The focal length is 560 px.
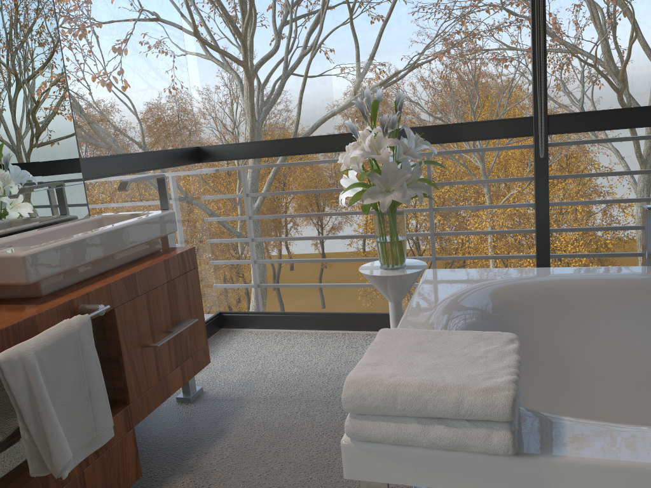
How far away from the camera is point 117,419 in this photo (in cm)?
173

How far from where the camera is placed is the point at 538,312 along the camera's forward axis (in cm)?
200

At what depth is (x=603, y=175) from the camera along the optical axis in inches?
212

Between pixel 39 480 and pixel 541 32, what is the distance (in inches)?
101

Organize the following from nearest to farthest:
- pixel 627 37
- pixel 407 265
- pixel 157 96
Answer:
1. pixel 407 265
2. pixel 627 37
3. pixel 157 96

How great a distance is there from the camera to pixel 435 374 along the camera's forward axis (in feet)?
3.48

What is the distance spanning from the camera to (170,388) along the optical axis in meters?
2.00

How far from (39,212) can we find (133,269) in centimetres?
48

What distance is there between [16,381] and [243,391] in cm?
133

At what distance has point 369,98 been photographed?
2358 millimetres

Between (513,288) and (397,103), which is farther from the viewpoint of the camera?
(397,103)

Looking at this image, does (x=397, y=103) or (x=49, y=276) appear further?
(x=397, y=103)

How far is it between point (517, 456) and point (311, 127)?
1485 cm

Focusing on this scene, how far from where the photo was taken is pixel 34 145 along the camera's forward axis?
2020 mm

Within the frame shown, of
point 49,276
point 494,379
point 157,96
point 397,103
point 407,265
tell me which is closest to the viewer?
point 494,379

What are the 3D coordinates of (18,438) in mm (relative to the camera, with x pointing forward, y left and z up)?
(1439, 783, -512)

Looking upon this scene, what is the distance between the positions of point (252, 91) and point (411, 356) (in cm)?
1469

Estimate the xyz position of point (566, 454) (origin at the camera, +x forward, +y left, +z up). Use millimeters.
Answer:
(990, -422, -380)

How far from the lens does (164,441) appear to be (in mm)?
2145

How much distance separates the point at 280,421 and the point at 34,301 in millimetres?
1054

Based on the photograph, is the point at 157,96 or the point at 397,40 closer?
the point at 397,40

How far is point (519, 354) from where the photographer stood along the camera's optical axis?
114 cm

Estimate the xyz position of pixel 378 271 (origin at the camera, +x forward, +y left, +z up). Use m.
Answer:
(2.47, -0.23, -0.14)
